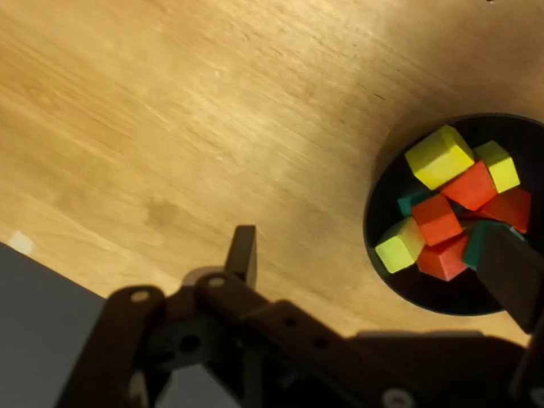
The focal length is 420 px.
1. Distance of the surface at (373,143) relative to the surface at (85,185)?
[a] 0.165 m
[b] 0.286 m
b
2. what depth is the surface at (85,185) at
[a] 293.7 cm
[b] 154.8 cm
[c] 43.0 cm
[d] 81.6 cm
c
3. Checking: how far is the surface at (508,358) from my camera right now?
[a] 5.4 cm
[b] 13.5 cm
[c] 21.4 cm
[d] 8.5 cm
d
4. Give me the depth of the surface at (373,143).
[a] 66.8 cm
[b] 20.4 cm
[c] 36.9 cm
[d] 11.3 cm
c
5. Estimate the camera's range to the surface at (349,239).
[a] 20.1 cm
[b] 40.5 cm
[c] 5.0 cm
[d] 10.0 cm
b
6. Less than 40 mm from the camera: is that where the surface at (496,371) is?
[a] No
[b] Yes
a
